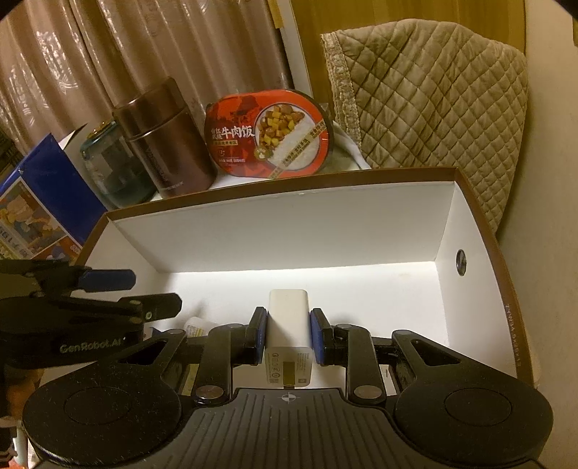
Question: Is the brown steel canister @ 166,144 nearer the camera than the white power bank @ 289,318, or is it the reverse? Use a full sentence.
Answer: The brown steel canister @ 166,144 and the white power bank @ 289,318 differ in depth, and the closer of them is the white power bank.

Question: Tell me: the red ready-meal tray @ 267,137 or the open box @ 477,231, which is nearer the camera? Use a full sentence.
Answer: The nearer to the camera, of the red ready-meal tray @ 267,137 and the open box @ 477,231, is the open box.

Question: Can you tell how far pixel 130,169 is from the camera? (Unit: millimetres) Tell me briefly.
Answer: Pixel 130,169 sits 410 mm from the camera.

Question: camera distance: pixel 504,201 less than the quilted cover @ 434,101? (yes/no)
Answer: No

Question: How much depth separates pixel 287,346 from pixel 82,174? (Unit: millimetres) Use a full sentence.
Answer: Taking pixel 287,346 as the reference, pixel 82,174 is farther away by 250 mm.

Question: From the camera, how far is pixel 479,274? (Unit: millimetres) Tell me briefly.
Answer: The distance from the camera to pixel 479,274 is 142 mm.

Question: Taking pixel 437,205 as the reference, how far behind it is pixel 141,238 in depth? (Unit: millimetres) Use a full sentence.
Answer: Along the optical axis, pixel 141,238 is offset behind pixel 437,205 by 83 mm.

Question: The white power bank @ 289,318 from pixel 141,238, distance? (Unit: millimetres) Use a full sentence.
Answer: From the white power bank @ 289,318 to pixel 141,238 it is 226 mm.

